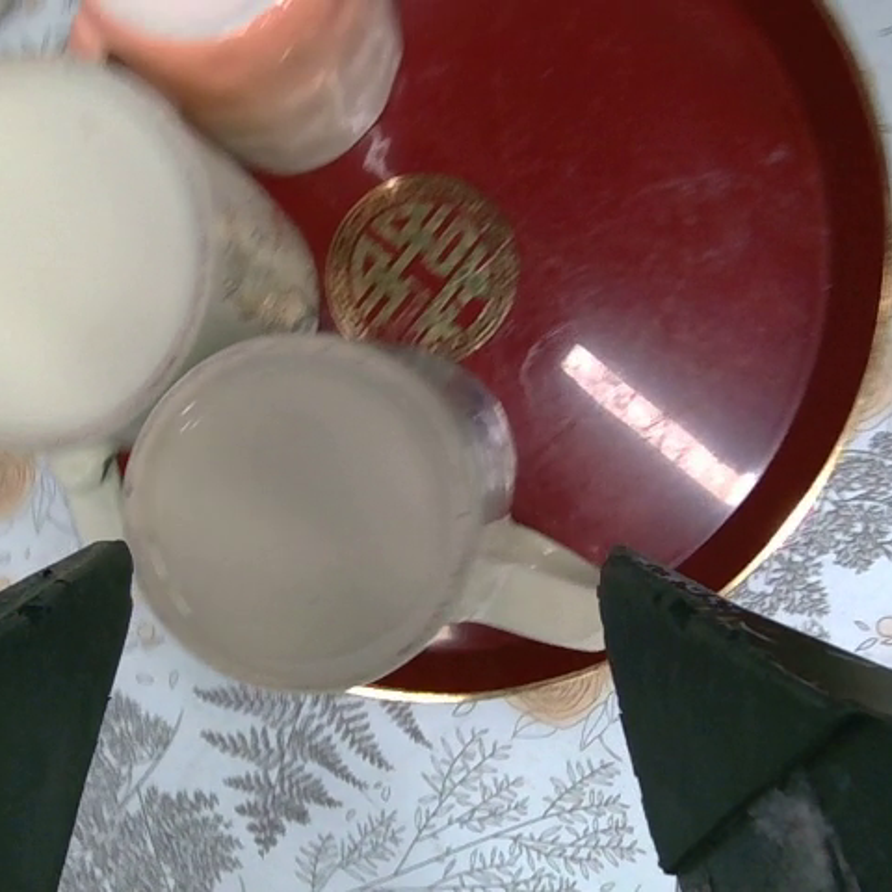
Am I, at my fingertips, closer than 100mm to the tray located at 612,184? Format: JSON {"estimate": false}
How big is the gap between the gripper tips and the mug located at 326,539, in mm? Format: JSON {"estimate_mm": 15}
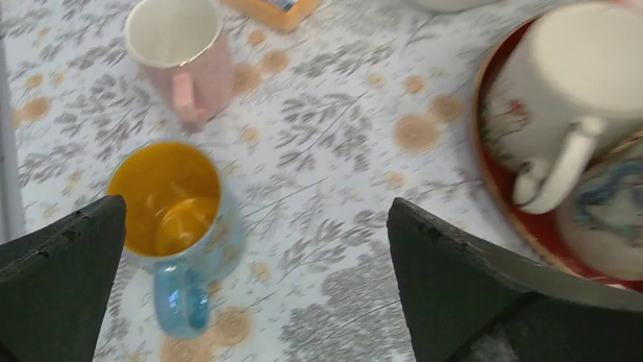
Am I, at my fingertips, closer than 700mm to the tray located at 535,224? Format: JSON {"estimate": true}
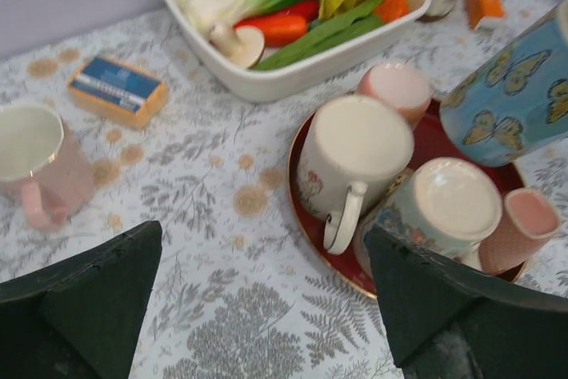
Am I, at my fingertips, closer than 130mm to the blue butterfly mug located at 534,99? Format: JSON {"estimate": false}
